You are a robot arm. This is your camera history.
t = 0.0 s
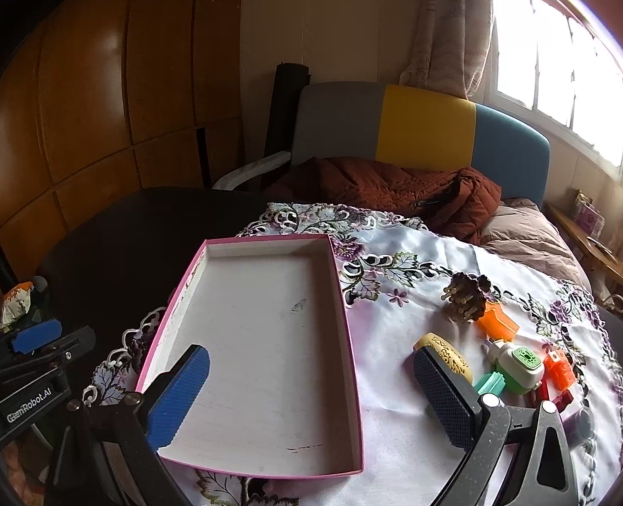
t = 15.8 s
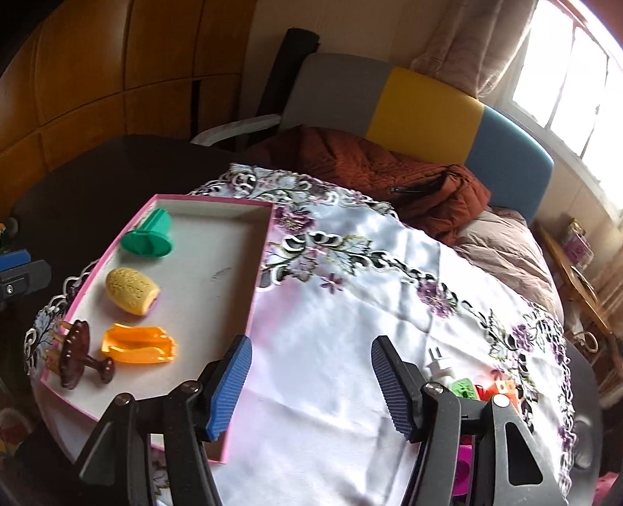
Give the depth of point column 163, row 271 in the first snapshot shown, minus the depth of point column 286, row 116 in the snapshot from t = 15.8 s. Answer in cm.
-60.3
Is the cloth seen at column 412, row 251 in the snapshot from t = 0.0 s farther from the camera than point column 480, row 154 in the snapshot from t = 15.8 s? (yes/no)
no
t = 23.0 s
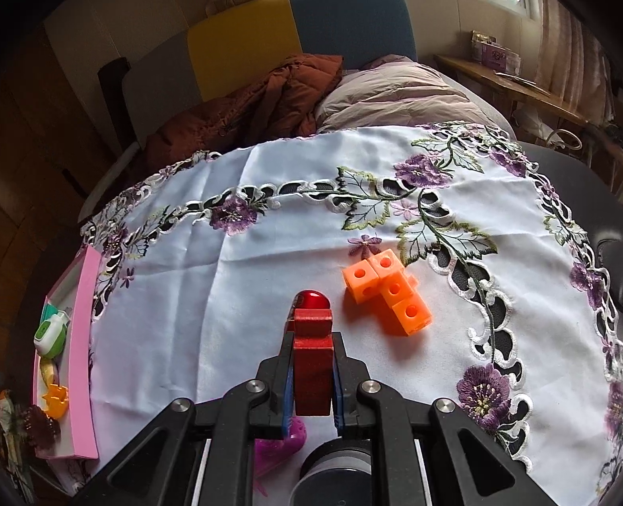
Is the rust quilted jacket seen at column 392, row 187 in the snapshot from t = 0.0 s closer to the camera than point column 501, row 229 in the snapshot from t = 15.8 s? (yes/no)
no
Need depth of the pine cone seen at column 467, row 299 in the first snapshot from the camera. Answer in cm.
23.6
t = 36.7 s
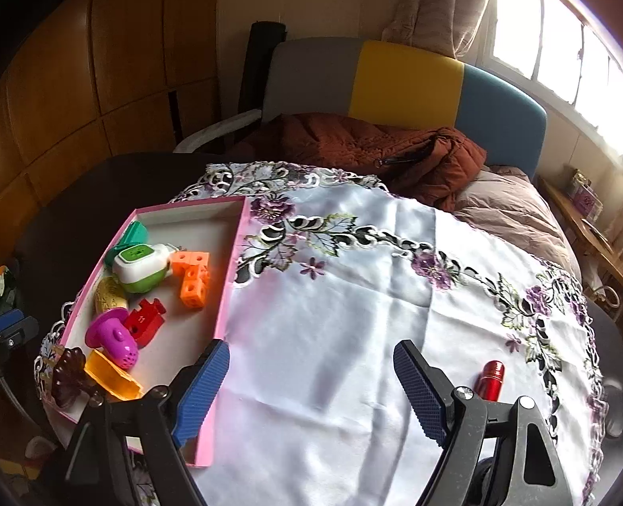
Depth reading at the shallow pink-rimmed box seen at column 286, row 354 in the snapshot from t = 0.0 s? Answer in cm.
22.3
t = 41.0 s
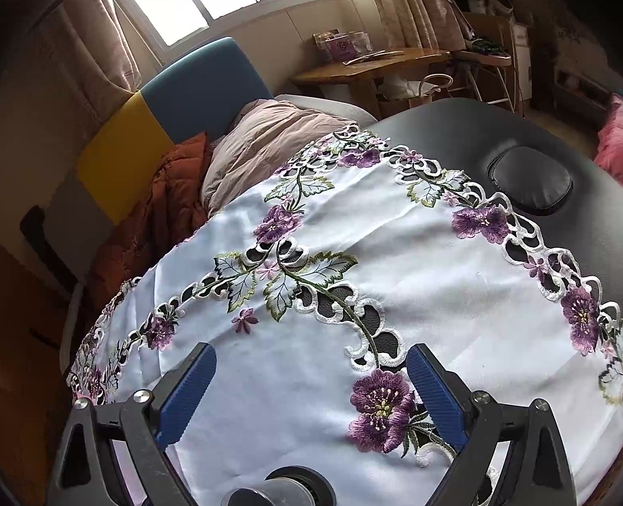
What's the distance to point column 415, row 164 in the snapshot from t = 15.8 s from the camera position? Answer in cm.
70.0
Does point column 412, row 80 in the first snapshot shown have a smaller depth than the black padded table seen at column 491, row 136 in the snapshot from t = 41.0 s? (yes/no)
no
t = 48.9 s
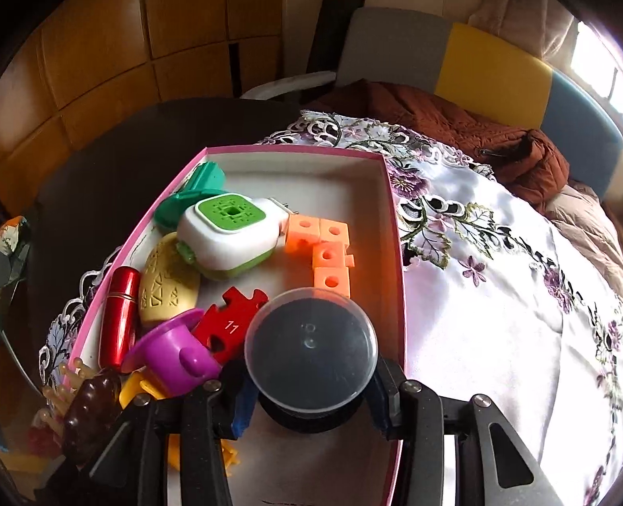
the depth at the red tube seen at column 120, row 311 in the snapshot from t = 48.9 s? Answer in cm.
11.4
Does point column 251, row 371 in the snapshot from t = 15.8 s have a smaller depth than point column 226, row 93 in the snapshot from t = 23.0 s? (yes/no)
yes
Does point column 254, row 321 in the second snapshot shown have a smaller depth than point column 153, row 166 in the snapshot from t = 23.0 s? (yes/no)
yes
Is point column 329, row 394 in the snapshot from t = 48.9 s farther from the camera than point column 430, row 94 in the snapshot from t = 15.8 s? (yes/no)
no
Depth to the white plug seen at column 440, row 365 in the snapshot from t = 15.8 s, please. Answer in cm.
20.1
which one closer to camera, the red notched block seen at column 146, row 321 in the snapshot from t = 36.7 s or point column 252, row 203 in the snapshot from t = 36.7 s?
red notched block seen at column 146, row 321 in the snapshot from t = 36.7 s
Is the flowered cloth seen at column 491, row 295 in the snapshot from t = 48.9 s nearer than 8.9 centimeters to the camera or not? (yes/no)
no
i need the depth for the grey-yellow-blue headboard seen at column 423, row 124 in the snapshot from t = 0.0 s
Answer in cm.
78.0
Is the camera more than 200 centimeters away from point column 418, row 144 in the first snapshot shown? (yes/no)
no
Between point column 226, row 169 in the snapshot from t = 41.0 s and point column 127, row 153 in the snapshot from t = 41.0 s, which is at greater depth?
point column 127, row 153 in the snapshot from t = 41.0 s
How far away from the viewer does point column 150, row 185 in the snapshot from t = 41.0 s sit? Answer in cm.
60.0
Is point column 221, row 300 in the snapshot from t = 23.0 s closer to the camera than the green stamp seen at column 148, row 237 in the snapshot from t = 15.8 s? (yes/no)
yes
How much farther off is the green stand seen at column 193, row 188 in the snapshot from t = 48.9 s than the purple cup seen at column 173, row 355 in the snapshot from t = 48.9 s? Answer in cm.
8.0
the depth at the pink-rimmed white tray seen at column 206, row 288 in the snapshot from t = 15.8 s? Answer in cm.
23.8
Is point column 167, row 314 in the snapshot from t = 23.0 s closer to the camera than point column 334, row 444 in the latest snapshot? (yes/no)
no
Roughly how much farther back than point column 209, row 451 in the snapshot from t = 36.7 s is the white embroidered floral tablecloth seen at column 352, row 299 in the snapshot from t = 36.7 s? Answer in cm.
11.9
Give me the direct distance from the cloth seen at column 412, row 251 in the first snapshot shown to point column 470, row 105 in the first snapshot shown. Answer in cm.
81.6
